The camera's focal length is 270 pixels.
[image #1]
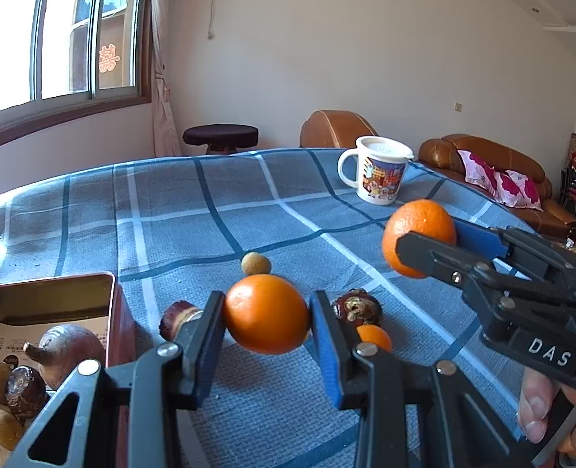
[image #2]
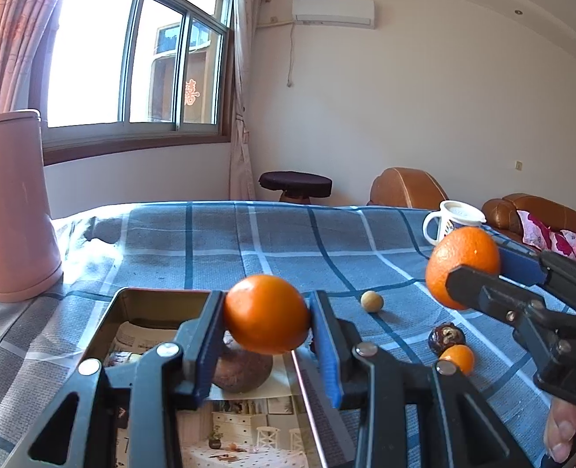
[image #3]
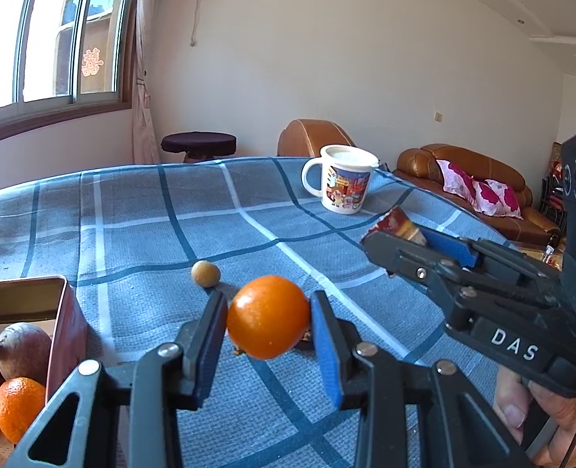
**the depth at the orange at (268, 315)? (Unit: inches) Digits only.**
4.2

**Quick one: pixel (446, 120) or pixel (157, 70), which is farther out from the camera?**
pixel (446, 120)

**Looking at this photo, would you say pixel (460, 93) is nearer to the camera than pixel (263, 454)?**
No

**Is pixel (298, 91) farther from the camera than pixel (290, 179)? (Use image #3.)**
Yes

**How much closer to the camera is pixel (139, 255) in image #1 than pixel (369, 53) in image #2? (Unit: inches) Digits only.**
70.9

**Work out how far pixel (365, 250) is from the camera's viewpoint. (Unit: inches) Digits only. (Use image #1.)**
12.2

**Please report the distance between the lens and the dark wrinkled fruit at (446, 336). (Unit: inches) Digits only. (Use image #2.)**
8.9

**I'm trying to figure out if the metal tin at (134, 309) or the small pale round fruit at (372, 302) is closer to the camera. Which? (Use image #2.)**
metal tin

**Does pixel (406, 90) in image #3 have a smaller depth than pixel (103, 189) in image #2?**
No

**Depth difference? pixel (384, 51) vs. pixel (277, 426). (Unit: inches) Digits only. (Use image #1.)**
72.4

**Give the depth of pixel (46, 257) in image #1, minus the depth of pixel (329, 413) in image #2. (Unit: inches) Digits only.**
2.2

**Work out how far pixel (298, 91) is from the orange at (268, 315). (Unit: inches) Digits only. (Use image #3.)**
97.5

